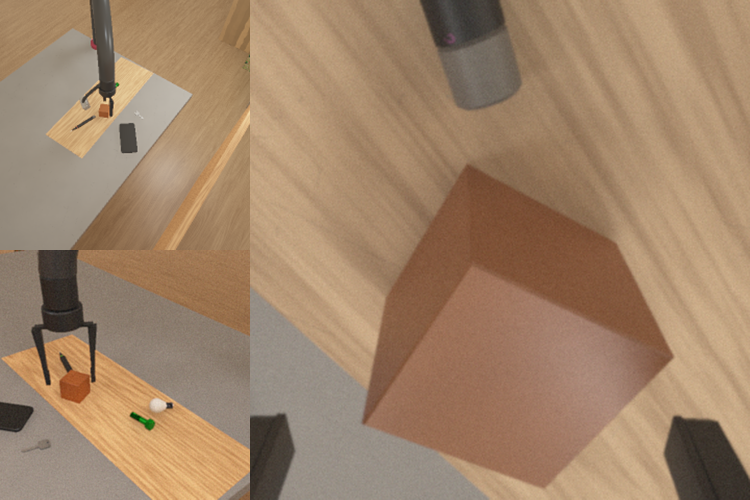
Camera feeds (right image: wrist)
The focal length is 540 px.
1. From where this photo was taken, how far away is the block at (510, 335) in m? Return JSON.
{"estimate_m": 0.098}
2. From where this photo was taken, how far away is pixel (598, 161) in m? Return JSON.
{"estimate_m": 0.129}
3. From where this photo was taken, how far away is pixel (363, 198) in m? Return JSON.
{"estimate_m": 0.130}
